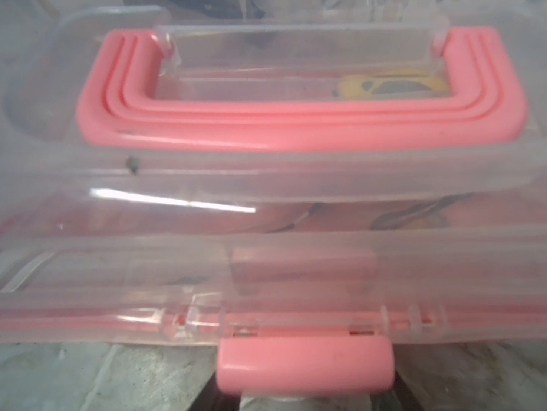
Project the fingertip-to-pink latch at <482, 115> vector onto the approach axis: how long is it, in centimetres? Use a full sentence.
Along the tool axis, the pink latch at <482, 115> sits beyond the tool tip by 0.7 centimetres.
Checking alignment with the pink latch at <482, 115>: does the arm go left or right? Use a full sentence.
For alignment with the pink latch at <482, 115>, the direction of travel is right.
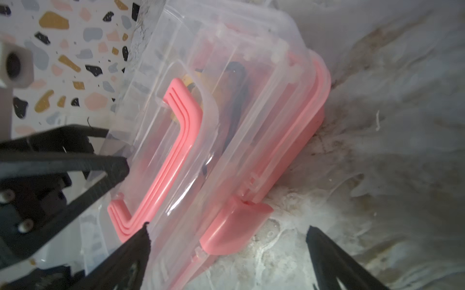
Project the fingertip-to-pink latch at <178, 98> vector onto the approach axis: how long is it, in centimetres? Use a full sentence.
Along the tool axis, the pink latch at <178, 98> sits beyond the tool tip by 5.5 centimetres.
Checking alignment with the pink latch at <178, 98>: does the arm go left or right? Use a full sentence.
For alignment with the pink latch at <178, 98>, the direction of travel is left.
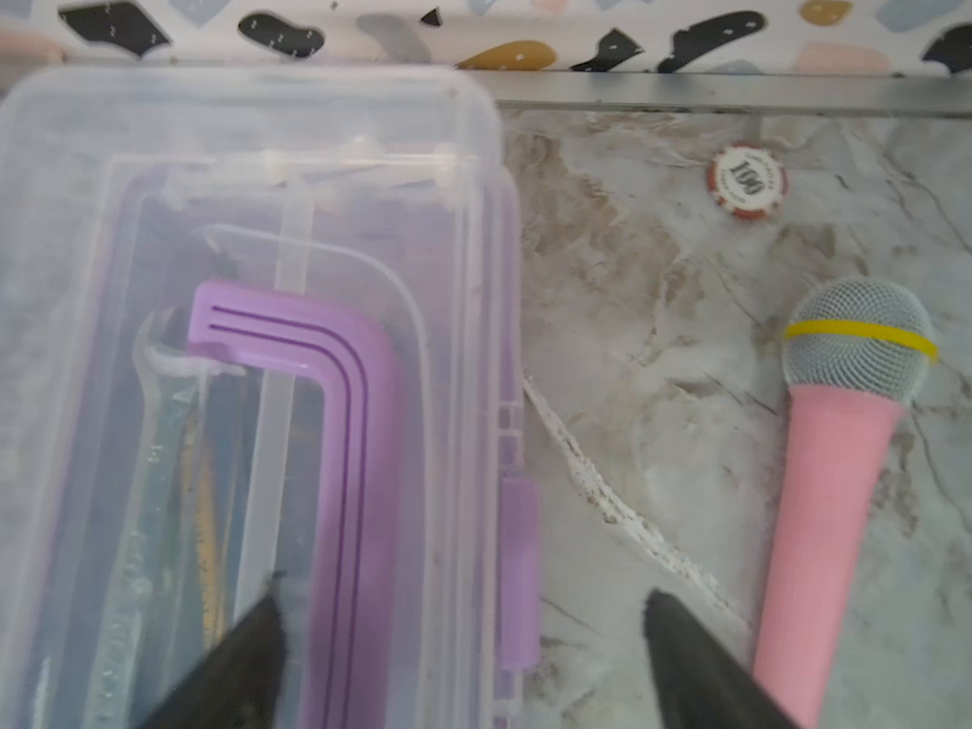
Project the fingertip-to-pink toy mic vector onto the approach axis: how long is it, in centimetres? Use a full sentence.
Along the tool axis, the pink toy mic sits beyond the tool tip by 10.7 centimetres.
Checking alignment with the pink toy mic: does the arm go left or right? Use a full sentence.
For alignment with the pink toy mic, the direction of travel is right.
